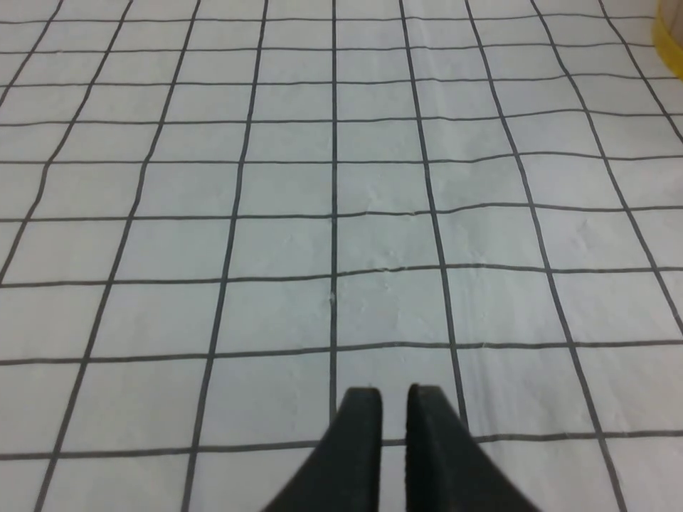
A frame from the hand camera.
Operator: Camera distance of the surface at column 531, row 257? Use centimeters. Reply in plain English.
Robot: The depth at the surface at column 531, row 257 is 29.2 centimetres.
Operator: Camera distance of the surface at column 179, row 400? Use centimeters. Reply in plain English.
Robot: The depth at the surface at column 179, row 400 is 24.3 centimetres.
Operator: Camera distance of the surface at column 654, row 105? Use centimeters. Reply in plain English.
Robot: The depth at the surface at column 654, row 105 is 37.6 centimetres.
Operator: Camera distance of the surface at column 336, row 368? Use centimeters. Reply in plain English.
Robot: The depth at the surface at column 336, row 368 is 25.2 centimetres.
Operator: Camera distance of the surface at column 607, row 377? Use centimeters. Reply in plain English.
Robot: The depth at the surface at column 607, row 377 is 24.8 centimetres.
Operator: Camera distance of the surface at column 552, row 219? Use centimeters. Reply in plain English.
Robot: The depth at the surface at column 552, row 219 is 31.0 centimetres.
